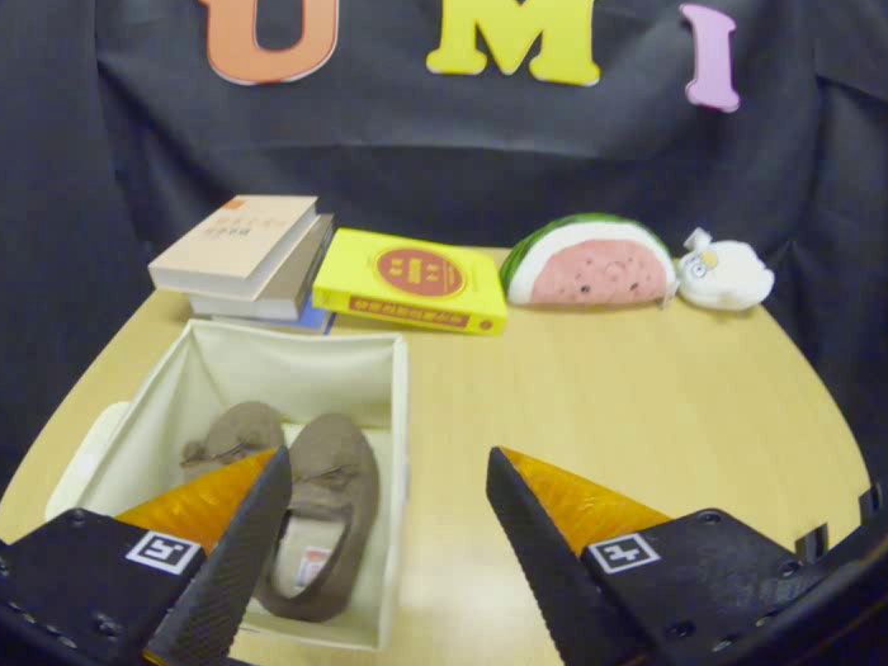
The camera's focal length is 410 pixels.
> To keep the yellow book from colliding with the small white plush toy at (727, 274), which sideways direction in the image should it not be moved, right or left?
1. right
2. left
1
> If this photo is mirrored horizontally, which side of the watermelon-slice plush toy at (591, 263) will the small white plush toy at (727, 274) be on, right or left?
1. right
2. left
2
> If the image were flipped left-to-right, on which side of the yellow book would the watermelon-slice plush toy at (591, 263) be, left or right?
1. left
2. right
1
